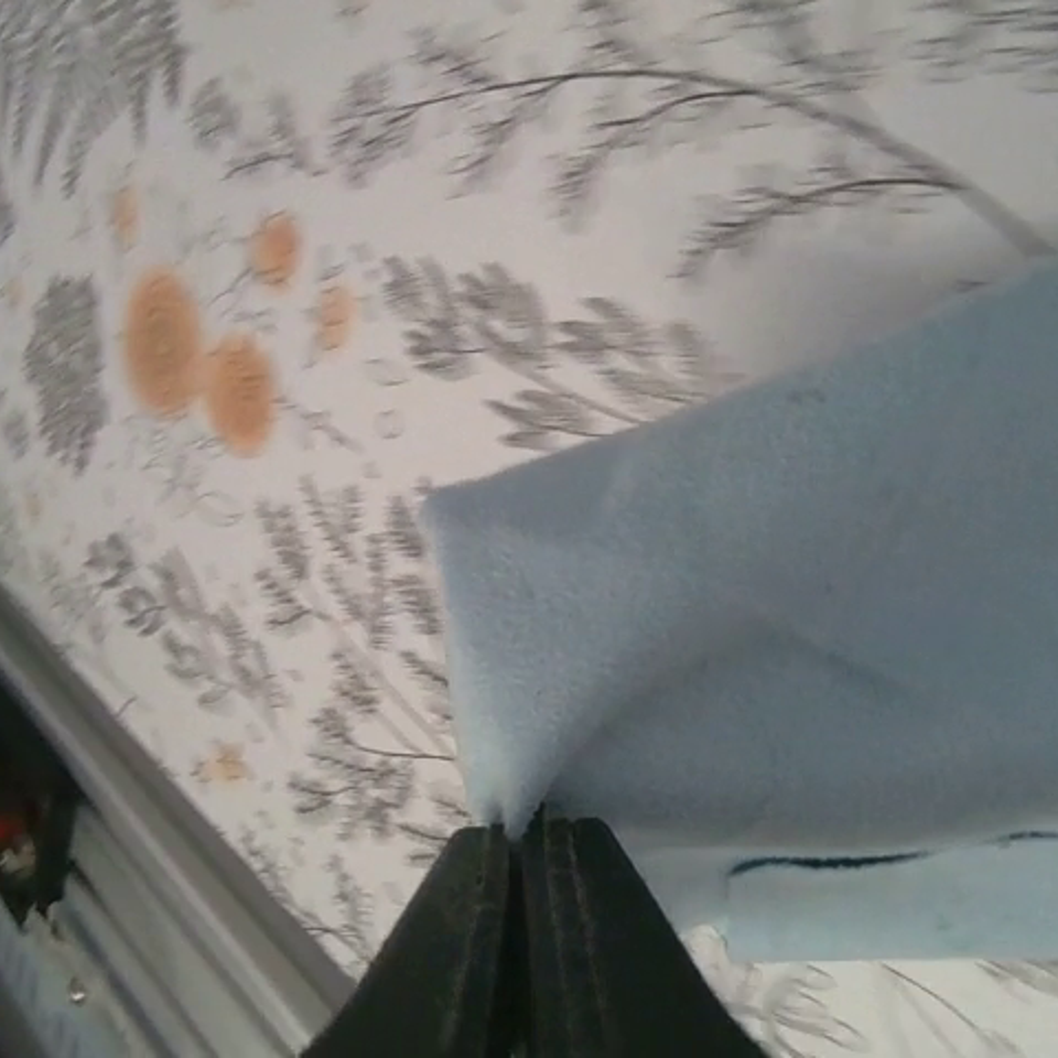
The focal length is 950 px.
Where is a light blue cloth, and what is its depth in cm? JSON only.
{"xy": [959, 633], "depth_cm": 12.3}
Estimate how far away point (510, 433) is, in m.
0.185
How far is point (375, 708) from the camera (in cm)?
22.0
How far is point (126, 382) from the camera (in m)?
0.278
